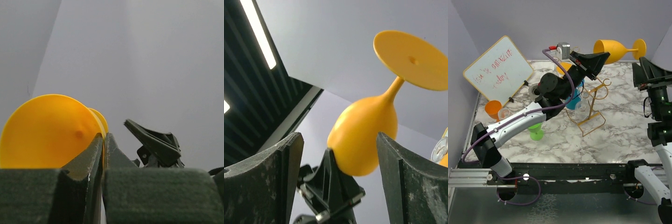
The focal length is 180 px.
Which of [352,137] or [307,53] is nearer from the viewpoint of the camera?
[352,137]

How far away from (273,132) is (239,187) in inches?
125.93

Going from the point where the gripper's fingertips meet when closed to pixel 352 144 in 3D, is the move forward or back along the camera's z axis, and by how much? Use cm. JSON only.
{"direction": "forward", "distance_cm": 6.5}

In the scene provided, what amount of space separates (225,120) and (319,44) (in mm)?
1804

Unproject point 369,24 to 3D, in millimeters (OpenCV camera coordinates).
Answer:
(114, -293, 609)

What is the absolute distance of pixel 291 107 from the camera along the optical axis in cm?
322.1

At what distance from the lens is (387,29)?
23.25 inches

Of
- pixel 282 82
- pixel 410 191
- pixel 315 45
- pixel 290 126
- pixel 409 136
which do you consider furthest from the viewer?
pixel 290 126

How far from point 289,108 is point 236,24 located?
1634 mm

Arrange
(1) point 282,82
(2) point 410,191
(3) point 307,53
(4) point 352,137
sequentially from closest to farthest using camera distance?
(2) point 410,191
(4) point 352,137
(3) point 307,53
(1) point 282,82

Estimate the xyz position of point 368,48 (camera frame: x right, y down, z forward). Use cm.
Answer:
(12.5, -24.4, 69.6)

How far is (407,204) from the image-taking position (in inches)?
2.86

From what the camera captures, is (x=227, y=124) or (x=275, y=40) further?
(x=227, y=124)

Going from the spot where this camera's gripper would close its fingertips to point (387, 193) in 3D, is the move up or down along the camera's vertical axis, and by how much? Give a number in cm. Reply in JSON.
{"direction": "down", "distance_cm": 2.9}

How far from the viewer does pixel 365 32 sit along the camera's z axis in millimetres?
643

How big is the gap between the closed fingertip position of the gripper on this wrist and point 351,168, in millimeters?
95

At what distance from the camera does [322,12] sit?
670mm

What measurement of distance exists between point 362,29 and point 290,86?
7.843 ft

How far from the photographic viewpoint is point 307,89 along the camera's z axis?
3.42 metres

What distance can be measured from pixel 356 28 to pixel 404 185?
2.170 ft

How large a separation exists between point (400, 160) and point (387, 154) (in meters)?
0.03

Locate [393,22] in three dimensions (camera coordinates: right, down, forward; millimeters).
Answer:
(179, -280, 562)

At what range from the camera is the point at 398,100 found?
2.811 feet

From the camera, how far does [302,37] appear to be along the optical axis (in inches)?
32.95

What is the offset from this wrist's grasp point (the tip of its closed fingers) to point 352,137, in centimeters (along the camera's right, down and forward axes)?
(1.7, 0.9, 6.4)

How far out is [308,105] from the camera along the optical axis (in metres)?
3.31

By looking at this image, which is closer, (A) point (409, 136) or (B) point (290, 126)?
(A) point (409, 136)
